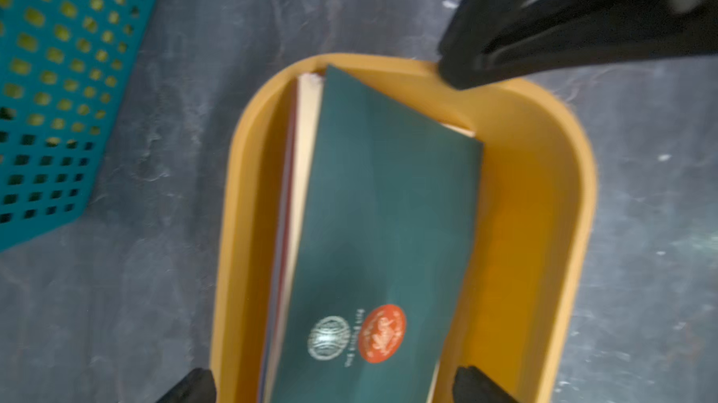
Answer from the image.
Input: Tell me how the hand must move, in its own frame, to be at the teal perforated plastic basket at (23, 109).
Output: Left 6.0 inches, then up 3.0 inches, then forward 3.1 inches.
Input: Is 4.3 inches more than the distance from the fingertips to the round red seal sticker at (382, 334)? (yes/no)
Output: Yes.
